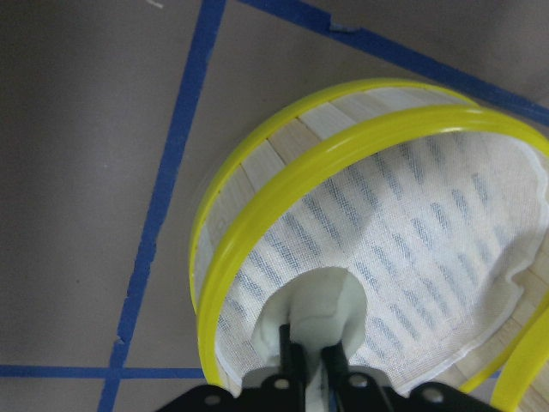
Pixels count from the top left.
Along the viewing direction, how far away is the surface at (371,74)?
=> Roughly 8.2 in
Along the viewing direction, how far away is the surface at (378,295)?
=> Roughly 9.7 in
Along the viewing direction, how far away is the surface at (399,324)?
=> Roughly 10.4 in
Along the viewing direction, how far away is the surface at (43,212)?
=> Roughly 7.7 in
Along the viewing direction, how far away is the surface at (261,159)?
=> Roughly 7.2 in
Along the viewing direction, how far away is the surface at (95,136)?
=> Roughly 7.3 in
